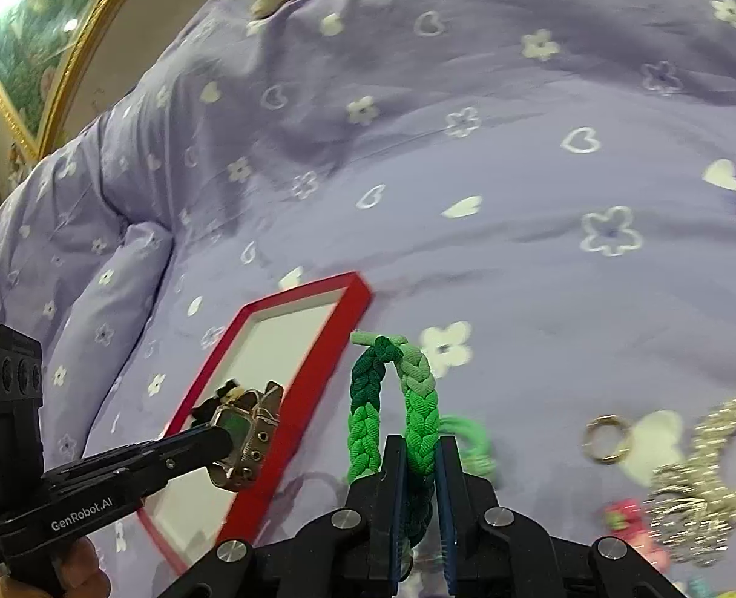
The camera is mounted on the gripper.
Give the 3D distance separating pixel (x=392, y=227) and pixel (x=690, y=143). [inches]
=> 12.3 inches
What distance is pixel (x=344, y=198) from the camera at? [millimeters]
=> 476 millimeters
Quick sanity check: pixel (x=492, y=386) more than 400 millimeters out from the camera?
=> no
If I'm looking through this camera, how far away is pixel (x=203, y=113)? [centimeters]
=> 54.7 centimeters
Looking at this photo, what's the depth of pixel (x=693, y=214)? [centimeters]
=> 17.9 centimeters
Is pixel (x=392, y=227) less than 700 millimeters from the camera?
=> yes
